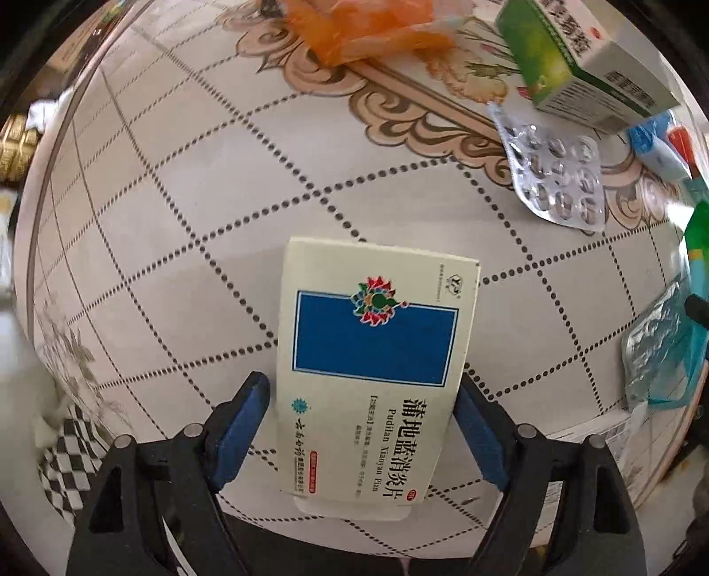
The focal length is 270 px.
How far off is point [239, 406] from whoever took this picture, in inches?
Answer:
3.4 in
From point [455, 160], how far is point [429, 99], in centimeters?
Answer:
4.3 cm
